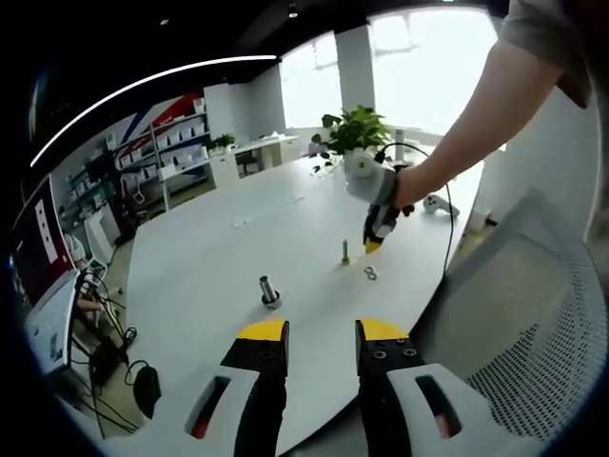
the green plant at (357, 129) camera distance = 93 cm
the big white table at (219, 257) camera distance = 50 cm
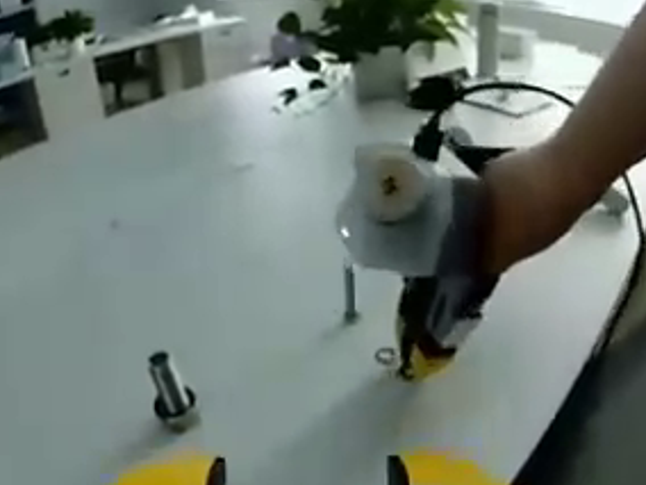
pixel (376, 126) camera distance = 91 cm
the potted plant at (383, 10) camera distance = 96 cm
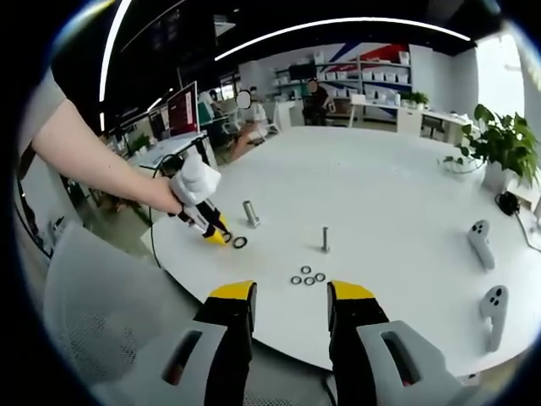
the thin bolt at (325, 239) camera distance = 31 cm
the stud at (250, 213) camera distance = 40 cm
